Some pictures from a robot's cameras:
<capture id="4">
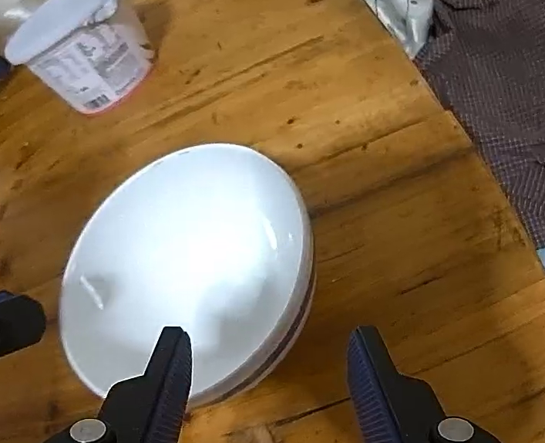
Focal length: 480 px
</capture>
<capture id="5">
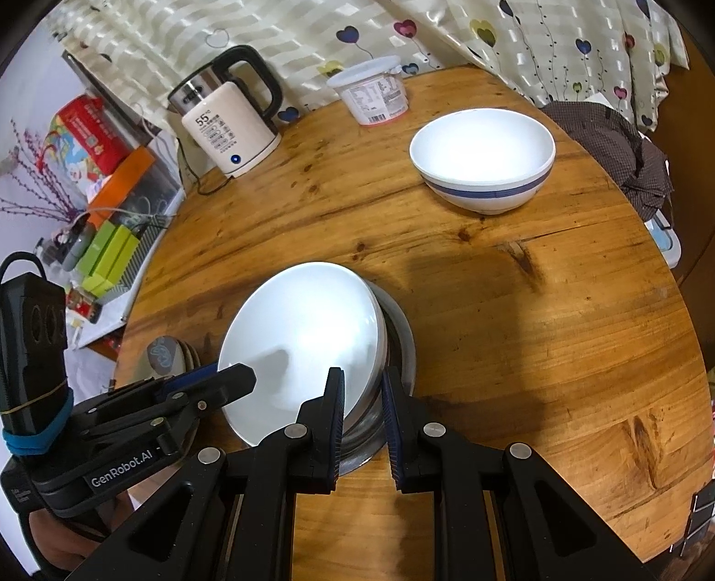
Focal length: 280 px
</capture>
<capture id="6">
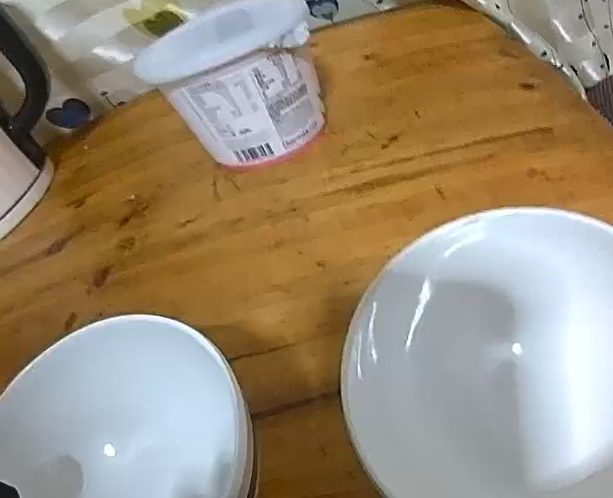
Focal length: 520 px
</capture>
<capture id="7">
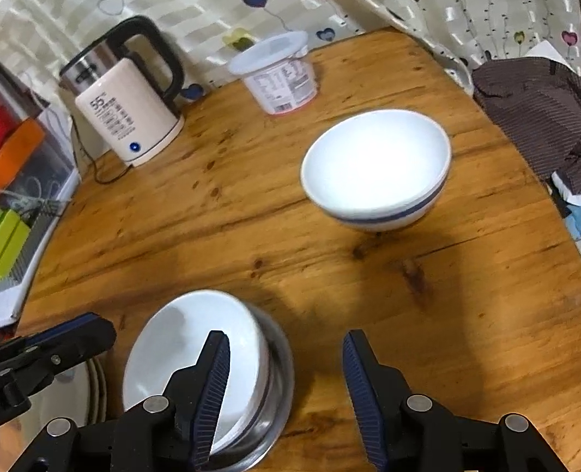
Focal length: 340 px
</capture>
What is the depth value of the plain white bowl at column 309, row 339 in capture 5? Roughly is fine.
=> ~18cm
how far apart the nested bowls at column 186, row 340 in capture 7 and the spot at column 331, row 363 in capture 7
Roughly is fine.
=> ~10cm
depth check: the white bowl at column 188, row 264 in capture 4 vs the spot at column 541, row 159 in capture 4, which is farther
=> The spot at column 541, row 159 in capture 4
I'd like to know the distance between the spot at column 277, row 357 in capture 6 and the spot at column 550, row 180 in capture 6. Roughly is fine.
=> ~17cm
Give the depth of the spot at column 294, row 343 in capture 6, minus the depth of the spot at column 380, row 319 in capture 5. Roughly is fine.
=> 10cm
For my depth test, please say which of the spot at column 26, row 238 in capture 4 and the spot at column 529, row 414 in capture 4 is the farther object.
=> The spot at column 26, row 238 in capture 4
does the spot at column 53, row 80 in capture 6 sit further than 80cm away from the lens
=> No
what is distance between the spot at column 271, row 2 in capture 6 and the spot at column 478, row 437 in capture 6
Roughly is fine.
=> ~29cm
